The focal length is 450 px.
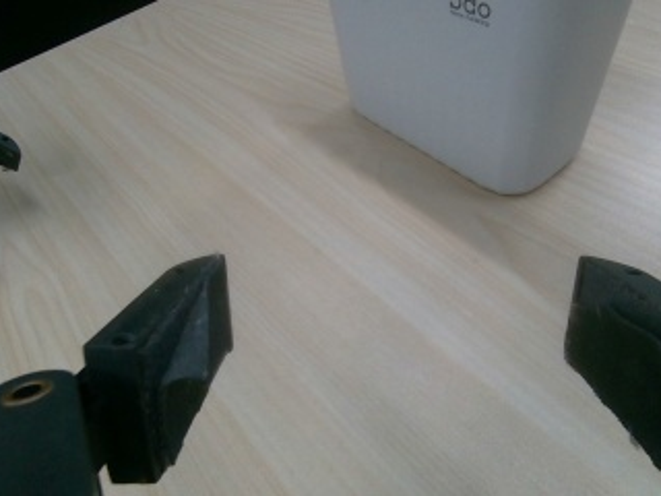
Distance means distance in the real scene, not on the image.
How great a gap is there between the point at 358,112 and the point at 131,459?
10.07 inches

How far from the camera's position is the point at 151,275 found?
240 millimetres

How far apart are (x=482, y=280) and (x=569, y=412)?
0.065m

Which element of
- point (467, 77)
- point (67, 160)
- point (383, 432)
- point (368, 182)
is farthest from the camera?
point (67, 160)

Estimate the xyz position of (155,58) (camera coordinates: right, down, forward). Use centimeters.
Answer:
(-14.9, -16.2, 39.3)

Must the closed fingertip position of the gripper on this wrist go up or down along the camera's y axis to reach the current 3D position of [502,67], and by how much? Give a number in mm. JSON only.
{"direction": "up", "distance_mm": 78}

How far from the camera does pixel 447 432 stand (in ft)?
0.544

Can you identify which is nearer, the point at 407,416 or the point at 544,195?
the point at 407,416

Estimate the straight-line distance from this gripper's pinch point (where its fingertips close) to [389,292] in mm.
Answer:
98

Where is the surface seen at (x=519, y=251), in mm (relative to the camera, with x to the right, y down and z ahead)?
(90, 1, 209)

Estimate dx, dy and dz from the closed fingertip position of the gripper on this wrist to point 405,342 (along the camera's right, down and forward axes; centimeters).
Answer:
(1.7, 3.4, 8.0)

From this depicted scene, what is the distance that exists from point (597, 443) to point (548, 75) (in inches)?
5.46

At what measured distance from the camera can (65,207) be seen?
0.288 metres

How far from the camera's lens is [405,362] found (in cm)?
18.6

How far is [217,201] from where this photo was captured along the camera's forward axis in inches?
10.52

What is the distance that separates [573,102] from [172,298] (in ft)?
0.619

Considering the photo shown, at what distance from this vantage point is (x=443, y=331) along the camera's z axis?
19.1 cm

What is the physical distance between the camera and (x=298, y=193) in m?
0.259

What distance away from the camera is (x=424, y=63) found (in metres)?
0.208

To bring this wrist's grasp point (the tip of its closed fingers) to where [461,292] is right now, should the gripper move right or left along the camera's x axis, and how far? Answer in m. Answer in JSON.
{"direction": "right", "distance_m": 0.044}

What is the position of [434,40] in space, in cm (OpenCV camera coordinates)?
(4.6, -9.1, 19.4)

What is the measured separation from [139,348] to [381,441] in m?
0.127

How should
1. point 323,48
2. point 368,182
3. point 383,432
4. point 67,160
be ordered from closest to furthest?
point 383,432 → point 368,182 → point 67,160 → point 323,48

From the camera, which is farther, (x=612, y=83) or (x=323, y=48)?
(x=323, y=48)

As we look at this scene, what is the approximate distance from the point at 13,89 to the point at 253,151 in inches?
10.26

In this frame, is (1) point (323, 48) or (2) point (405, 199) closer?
(2) point (405, 199)

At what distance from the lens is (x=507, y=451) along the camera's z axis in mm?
158
